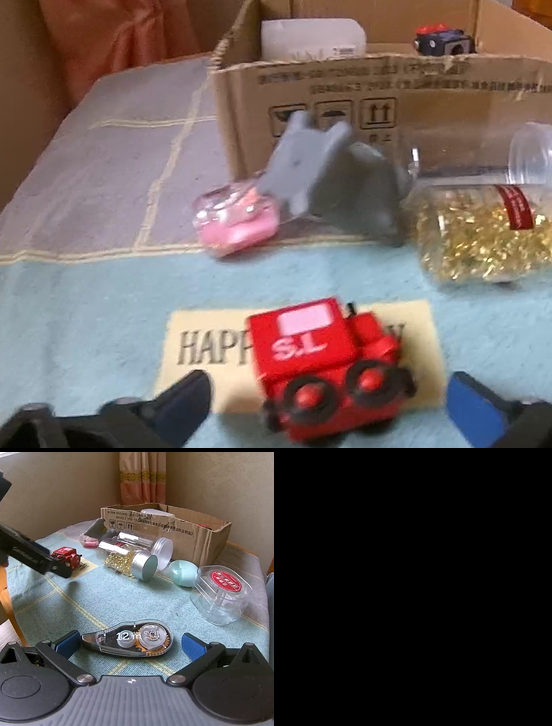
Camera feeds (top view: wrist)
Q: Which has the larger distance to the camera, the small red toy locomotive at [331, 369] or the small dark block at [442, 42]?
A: the small dark block
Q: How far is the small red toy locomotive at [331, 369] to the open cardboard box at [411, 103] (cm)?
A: 15.2 cm
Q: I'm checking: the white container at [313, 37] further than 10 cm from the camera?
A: yes
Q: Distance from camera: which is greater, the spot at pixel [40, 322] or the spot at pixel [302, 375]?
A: the spot at pixel [40, 322]
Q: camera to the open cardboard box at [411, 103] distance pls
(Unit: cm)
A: 21.9 cm
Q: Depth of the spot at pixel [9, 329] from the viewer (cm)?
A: 19.9 cm
